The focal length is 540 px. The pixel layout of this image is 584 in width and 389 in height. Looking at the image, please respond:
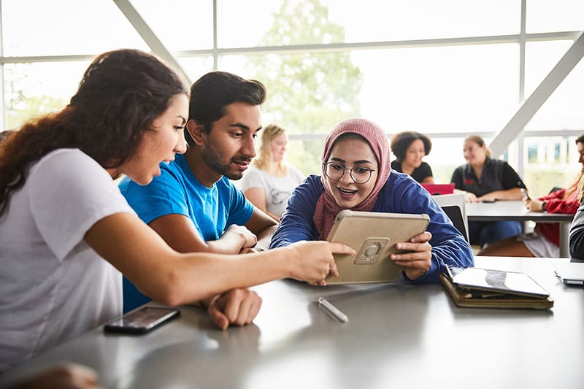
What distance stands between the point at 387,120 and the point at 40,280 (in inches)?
231

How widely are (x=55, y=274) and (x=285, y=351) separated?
0.51 m

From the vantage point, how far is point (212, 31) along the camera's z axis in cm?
672

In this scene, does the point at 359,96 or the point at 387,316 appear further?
the point at 359,96

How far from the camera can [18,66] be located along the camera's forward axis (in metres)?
7.28

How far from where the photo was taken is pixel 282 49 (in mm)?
6566

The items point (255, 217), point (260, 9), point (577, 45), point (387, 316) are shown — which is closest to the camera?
point (387, 316)

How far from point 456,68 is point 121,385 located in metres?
6.24

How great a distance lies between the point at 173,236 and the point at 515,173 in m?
4.53

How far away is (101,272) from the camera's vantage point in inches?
47.8

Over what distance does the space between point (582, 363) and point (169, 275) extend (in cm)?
76

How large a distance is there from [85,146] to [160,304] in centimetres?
41

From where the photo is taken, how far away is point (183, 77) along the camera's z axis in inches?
57.5

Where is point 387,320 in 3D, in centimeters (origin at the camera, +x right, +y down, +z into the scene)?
(21, 28, 121)

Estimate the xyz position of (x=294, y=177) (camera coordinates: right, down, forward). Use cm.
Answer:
(2, -15, 494)

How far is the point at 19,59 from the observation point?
23.5 ft

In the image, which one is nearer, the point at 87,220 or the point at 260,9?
the point at 87,220

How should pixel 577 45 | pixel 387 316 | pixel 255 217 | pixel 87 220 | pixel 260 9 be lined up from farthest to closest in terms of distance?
pixel 260 9
pixel 577 45
pixel 255 217
pixel 387 316
pixel 87 220

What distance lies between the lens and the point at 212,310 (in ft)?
3.84

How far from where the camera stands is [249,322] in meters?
1.18

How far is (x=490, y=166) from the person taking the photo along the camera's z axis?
5445 millimetres

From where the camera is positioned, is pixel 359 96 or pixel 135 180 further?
pixel 359 96

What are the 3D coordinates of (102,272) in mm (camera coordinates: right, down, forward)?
(-425, 175, 1218)
